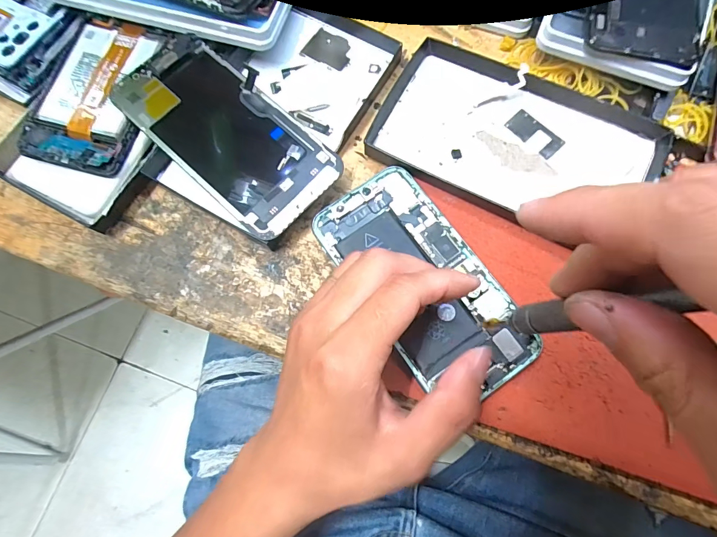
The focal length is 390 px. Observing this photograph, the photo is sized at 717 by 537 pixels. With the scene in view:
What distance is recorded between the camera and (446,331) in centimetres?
23.1

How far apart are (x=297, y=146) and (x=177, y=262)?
0.11 meters

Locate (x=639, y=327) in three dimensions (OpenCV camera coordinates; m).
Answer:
(0.074, 0.016, 0.102)

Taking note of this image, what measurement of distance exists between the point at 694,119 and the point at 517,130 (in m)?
0.12

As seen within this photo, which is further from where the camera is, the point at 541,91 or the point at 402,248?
the point at 541,91

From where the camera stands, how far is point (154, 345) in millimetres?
946

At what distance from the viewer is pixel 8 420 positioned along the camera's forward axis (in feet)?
3.29

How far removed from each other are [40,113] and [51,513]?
969 mm

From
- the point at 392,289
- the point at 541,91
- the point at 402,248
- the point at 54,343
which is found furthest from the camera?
the point at 54,343

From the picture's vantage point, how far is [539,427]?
222 mm

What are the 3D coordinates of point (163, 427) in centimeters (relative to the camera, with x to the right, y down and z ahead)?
(-45.3, 37.1, 89.9)

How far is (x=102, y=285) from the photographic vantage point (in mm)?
251

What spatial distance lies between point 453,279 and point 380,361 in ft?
0.18

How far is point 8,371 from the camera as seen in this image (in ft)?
3.03

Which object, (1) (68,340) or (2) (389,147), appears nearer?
(2) (389,147)

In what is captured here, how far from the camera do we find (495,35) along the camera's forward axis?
293 millimetres

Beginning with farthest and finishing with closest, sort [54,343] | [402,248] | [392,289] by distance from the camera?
1. [54,343]
2. [402,248]
3. [392,289]

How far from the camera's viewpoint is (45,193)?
25.5cm

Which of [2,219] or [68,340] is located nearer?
[2,219]

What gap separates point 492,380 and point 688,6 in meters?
0.28

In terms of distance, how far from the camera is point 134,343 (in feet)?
3.08

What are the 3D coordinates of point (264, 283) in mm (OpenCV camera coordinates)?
(-61, 10, 251)

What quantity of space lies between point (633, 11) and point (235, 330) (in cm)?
33.3
